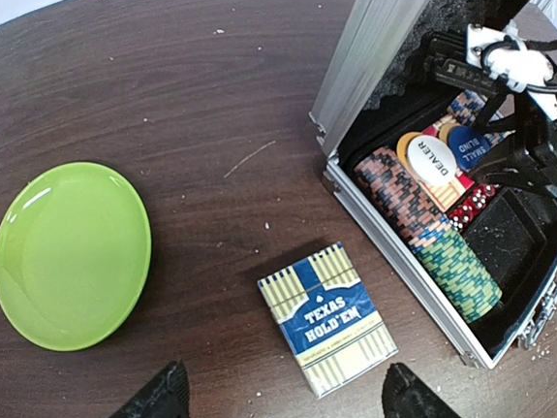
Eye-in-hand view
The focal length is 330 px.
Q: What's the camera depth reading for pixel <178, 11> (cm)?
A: around 34.6 cm
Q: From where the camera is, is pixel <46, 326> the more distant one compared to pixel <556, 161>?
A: yes
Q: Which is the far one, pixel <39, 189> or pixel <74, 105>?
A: pixel <74, 105>
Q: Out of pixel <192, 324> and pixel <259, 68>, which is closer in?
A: pixel <192, 324>
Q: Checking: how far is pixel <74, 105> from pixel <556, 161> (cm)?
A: around 41.5 cm
